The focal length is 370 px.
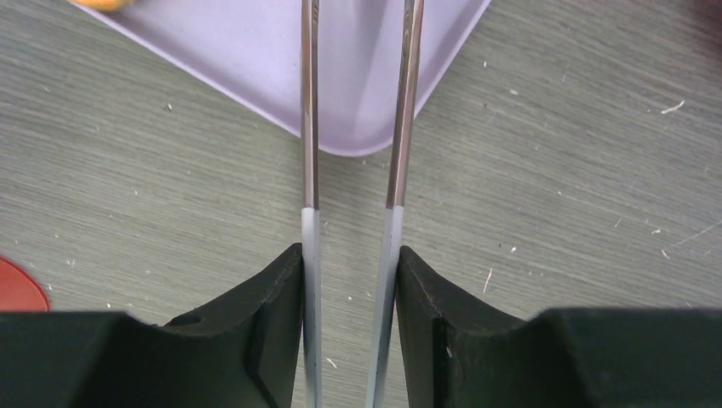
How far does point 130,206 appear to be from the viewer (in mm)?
205

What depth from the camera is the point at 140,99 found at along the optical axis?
0.614ft

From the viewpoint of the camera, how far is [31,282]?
217mm

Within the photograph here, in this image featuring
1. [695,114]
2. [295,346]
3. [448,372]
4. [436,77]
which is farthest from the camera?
[695,114]

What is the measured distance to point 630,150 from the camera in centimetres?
20.3

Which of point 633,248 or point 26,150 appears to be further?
point 633,248

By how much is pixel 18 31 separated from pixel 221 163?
111 millimetres

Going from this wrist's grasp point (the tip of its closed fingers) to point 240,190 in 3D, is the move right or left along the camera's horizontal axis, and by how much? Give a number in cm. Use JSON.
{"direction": "left", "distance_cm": 6.1}

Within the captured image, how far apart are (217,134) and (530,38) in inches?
6.60

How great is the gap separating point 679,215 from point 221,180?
0.267 meters

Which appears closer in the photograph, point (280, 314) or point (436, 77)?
point (280, 314)

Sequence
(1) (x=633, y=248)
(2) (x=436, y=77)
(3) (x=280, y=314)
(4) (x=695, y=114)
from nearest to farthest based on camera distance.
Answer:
(3) (x=280, y=314), (2) (x=436, y=77), (4) (x=695, y=114), (1) (x=633, y=248)

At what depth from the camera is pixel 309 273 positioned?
0.132 m

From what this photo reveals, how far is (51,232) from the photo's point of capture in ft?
0.686

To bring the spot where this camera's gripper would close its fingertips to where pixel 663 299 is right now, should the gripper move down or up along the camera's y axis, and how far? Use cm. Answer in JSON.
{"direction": "down", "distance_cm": 4.1}

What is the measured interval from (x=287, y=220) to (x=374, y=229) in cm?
5.0

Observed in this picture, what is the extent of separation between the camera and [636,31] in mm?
184

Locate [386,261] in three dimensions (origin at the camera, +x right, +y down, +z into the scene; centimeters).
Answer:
(1.1, 1.9, 13.4)

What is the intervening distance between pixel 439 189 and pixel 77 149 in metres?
0.198

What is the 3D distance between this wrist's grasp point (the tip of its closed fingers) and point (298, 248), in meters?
0.023

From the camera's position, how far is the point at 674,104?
0.196m

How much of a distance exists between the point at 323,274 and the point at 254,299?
0.445 ft

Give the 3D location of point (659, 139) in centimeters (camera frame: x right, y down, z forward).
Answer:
(16.8, -3.8, 20.2)

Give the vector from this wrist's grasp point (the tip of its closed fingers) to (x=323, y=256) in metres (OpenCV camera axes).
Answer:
(-0.016, 0.010, 0.069)

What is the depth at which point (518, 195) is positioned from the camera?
210mm

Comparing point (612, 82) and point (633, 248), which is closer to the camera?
point (612, 82)

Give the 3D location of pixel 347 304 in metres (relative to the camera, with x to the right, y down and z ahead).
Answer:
(-0.005, 0.060, 0.230)
